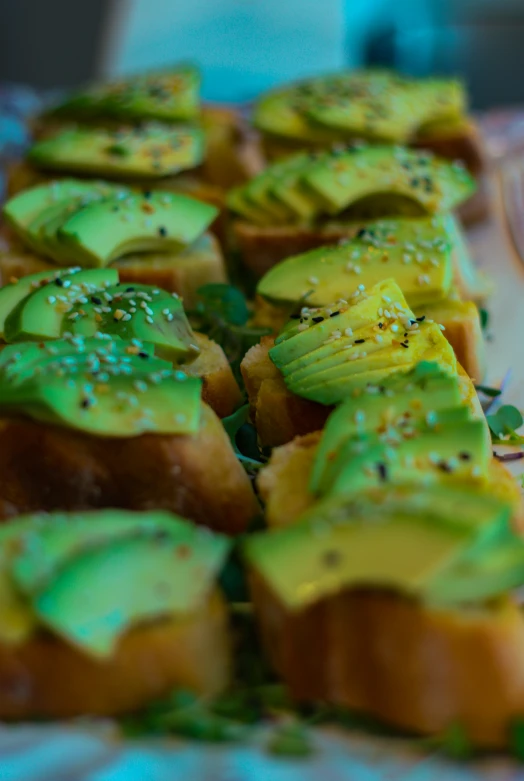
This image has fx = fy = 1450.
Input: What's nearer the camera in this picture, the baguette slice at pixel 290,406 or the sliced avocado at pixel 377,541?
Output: sliced avocado
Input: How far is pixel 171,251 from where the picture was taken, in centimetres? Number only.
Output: 51.4
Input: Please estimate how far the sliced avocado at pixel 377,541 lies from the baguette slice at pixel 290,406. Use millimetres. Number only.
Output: 92
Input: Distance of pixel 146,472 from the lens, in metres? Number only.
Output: 0.379
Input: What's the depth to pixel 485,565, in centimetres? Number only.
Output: 32.5
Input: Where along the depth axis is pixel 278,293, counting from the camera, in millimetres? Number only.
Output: 466
